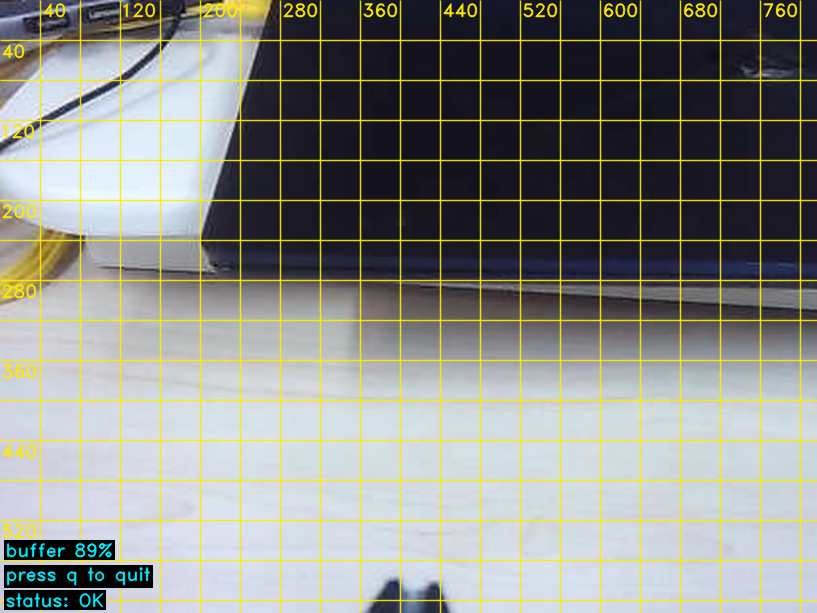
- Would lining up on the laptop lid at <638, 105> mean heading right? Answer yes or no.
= Yes.
